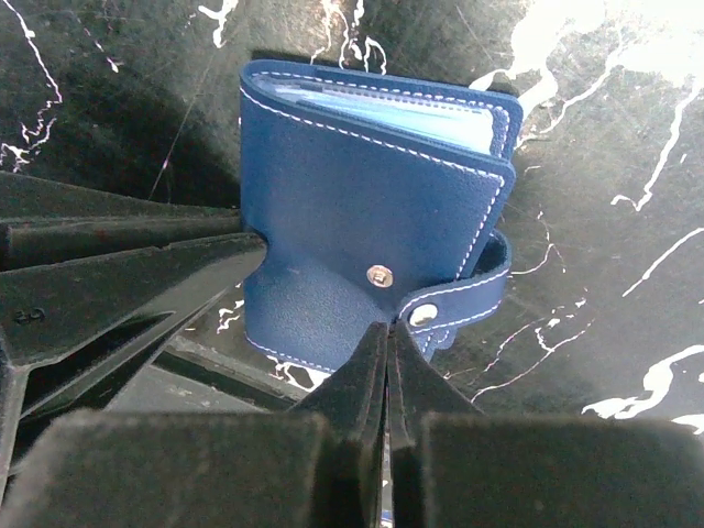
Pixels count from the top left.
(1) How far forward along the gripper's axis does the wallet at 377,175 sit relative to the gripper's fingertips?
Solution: 2.0 centimetres
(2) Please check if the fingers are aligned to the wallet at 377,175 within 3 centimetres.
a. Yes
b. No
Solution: b.
